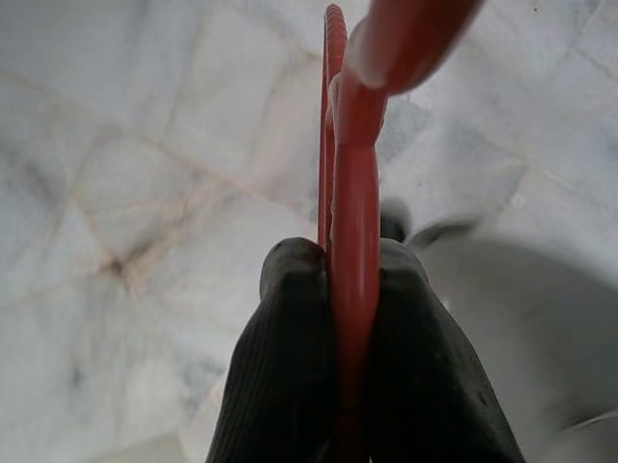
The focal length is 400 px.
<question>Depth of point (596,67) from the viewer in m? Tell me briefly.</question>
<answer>Point (596,67) sits 0.597 metres from the camera.</answer>
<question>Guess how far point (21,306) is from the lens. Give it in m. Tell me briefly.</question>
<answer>Point (21,306) is at a depth of 0.671 metres.</answer>
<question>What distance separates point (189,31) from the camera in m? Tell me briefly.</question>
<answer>In this image, the depth of point (189,31) is roughly 0.620 metres.</answer>
